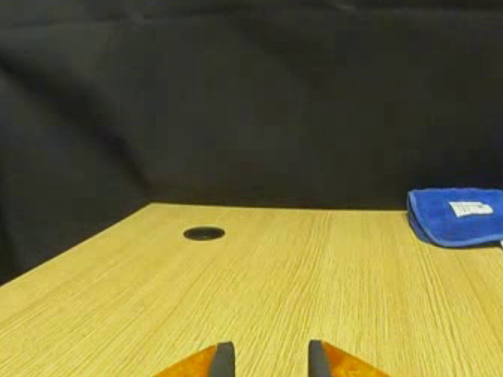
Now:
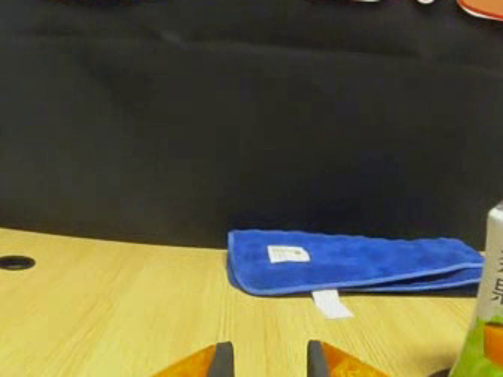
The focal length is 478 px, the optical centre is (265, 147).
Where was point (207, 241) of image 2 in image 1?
[386, 203]
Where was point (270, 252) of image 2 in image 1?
[453, 207]
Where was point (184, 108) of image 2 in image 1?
[365, 74]
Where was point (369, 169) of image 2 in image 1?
out of view
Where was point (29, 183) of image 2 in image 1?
[210, 157]
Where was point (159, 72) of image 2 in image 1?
[338, 41]
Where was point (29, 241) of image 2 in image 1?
[210, 214]
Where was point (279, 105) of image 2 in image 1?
[455, 67]
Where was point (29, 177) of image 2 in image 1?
[210, 151]
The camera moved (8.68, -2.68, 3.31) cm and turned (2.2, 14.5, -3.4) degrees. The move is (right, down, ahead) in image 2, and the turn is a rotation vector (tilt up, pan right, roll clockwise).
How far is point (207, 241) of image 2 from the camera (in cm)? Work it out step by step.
Same point in image 1: (386, 203)
Lens distortion: too large to triangulate
Depth by eye ≈ 68.0 cm
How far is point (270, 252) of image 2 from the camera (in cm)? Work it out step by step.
Same point in image 1: (453, 207)
Lens distortion: too large to triangulate
Depth by eye ≈ 62.8 cm
